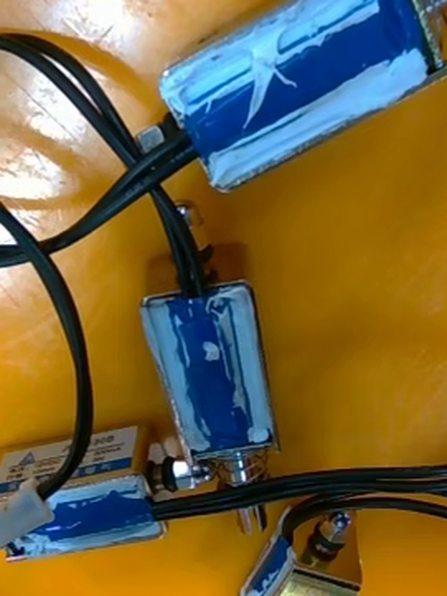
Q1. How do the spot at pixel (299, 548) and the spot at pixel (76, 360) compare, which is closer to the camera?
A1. spot at pixel (76, 360)

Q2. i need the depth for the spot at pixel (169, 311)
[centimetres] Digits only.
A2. 8.6

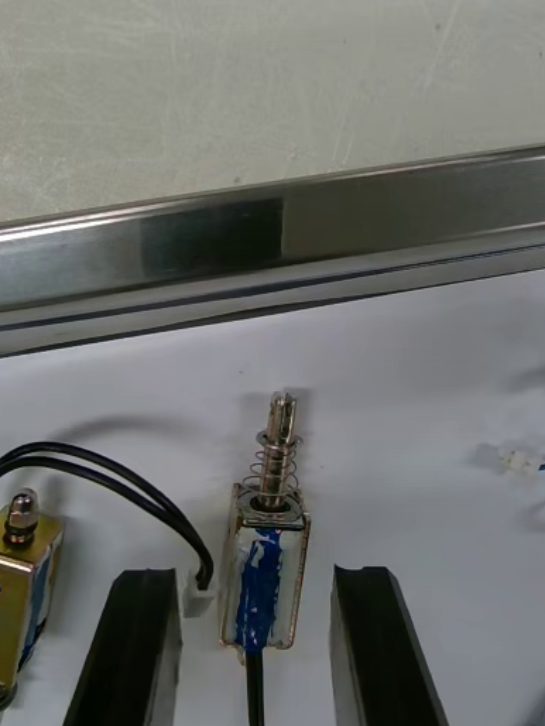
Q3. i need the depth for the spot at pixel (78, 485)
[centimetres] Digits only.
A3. 11.8

